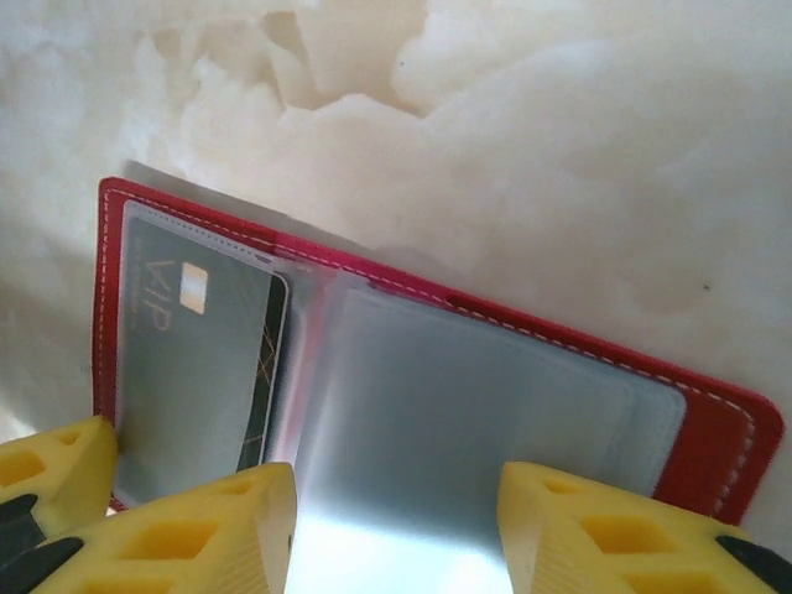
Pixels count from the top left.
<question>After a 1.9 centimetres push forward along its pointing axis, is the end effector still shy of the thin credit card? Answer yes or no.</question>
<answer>Yes</answer>
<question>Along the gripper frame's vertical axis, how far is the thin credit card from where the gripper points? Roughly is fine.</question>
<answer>2 centimetres up</answer>
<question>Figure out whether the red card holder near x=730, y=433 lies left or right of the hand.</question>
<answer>Right</answer>
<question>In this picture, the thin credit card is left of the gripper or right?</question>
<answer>Left</answer>
